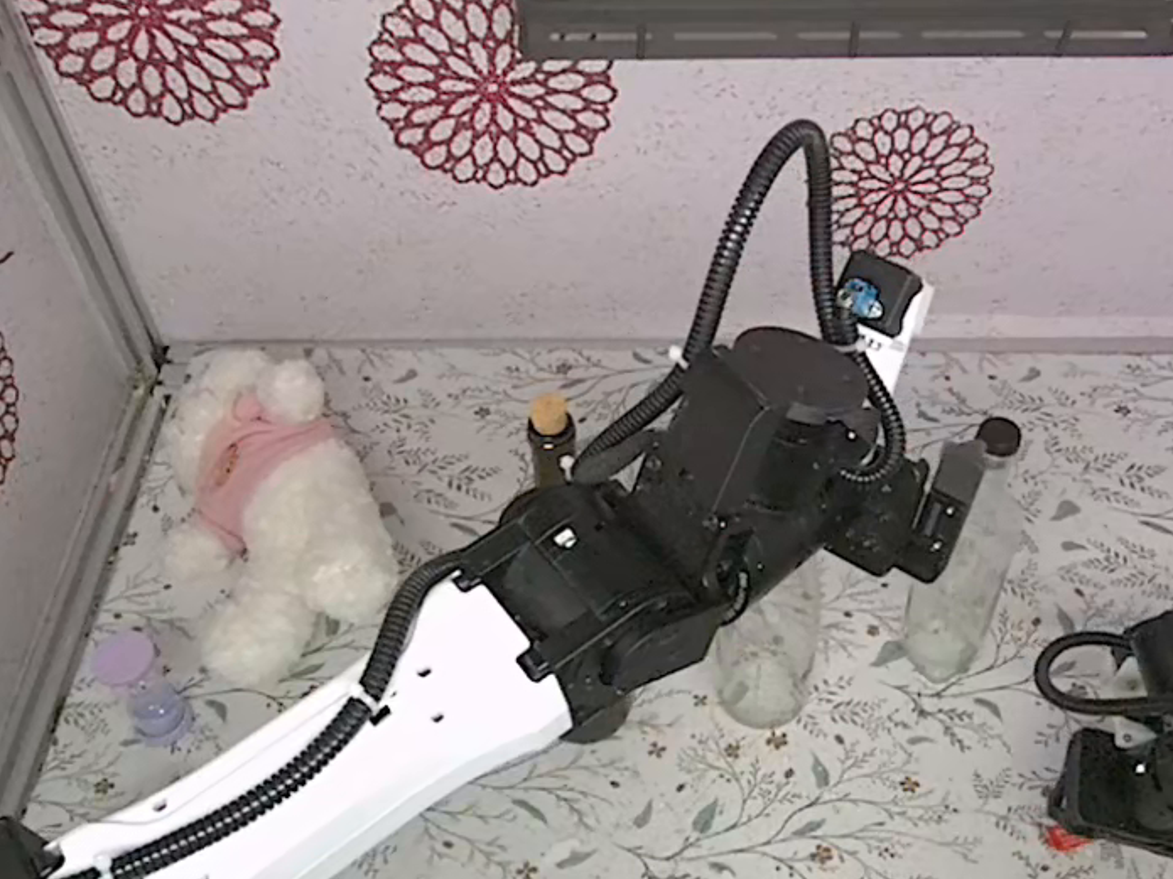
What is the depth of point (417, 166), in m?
1.12
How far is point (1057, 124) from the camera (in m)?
1.10
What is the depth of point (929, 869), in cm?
90.8
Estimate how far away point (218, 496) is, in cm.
103.2
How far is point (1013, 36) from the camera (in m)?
0.91
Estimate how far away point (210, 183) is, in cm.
112.5
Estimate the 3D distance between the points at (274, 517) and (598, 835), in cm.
36.6
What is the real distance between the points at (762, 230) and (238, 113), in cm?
76.9
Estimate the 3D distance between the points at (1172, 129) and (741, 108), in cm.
38.0
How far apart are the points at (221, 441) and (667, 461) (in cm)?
66.2
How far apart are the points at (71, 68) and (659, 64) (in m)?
0.49
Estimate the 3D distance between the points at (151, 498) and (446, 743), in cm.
78.1
